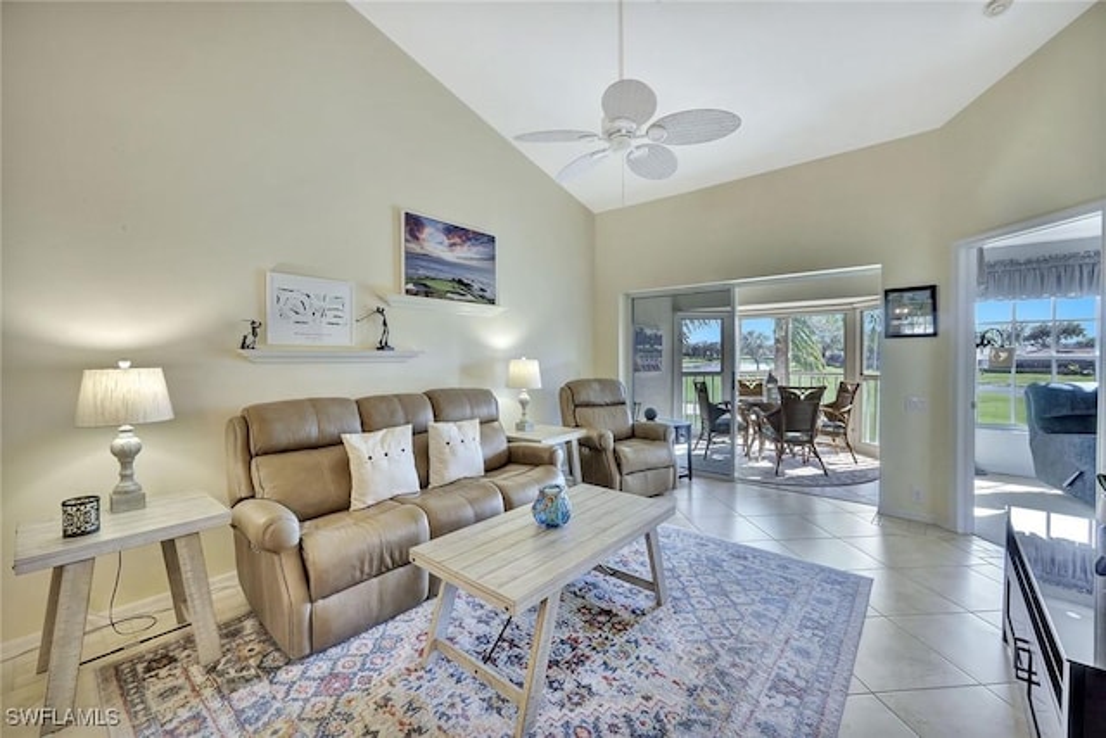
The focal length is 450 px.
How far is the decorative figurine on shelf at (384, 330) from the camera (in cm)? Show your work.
Edge pixels: (368, 312), (394, 350)
Actual size ≈ 34.1 cm
Size in pixels = sqrt((394 - 368)^2 + (350 - 312)^2) = 46 px
Depth = focal length * actual size / size in pixels = 450 * 34.1 / 46 = 333.6 cm
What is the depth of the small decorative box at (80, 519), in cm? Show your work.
Edge pixels: (80, 495), (80, 537)
Actual size ≈ 16.1 cm
Size in pixels = 537 - 495 = 42 px
Depth = focal length * actual size / size in pixels = 450 * 16.1 / 42 = 172.5 cm
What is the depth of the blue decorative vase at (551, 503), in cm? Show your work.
Edge pixels: (551, 484), (551, 529)
Actual size ≈ 21.0 cm
Size in pixels = 529 - 484 = 45 px
Depth = focal length * actual size / size in pixels = 450 * 21.0 / 45 = 210.0 cm
